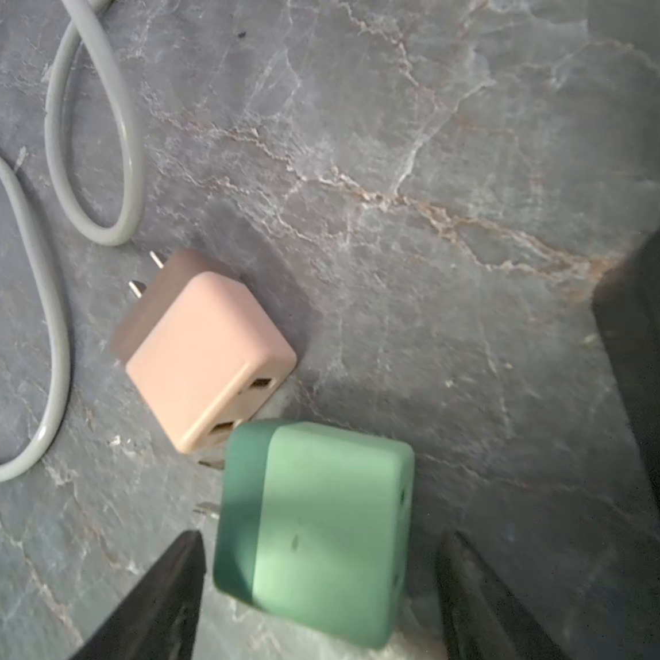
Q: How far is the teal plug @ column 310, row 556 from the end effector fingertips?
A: 0.6 cm
